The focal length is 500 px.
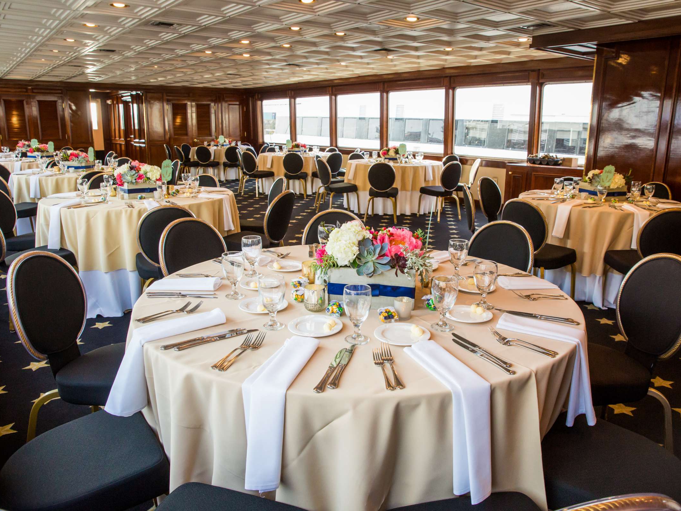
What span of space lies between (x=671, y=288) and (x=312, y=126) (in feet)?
46.9

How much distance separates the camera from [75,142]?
16450mm

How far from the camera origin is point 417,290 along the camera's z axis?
2182 mm

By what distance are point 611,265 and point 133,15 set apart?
593 centimetres

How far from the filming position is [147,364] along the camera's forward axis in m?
1.72

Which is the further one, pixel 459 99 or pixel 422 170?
pixel 459 99

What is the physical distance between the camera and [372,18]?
19.6ft

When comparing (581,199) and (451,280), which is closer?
(451,280)

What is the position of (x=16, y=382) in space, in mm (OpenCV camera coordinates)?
(-2055, 803, 3188)

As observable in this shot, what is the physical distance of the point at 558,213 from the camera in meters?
4.57

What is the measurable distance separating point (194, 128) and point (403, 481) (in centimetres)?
1746

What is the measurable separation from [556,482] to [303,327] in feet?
3.16

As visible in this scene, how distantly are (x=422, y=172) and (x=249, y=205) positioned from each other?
3.63m

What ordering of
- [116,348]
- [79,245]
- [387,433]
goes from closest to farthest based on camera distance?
[387,433] < [116,348] < [79,245]

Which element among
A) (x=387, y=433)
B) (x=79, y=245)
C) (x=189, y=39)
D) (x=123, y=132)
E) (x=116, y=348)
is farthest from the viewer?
(x=123, y=132)

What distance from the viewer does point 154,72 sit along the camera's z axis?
12.1 metres

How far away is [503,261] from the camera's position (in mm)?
3121

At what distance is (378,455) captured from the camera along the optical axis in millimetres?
1396

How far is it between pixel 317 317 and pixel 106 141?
66.2 ft

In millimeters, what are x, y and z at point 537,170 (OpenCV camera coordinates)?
(3125, -1352, 7810)

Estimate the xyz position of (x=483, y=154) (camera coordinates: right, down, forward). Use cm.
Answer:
(320, -225, 1106)

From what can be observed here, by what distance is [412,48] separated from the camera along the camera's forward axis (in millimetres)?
8293
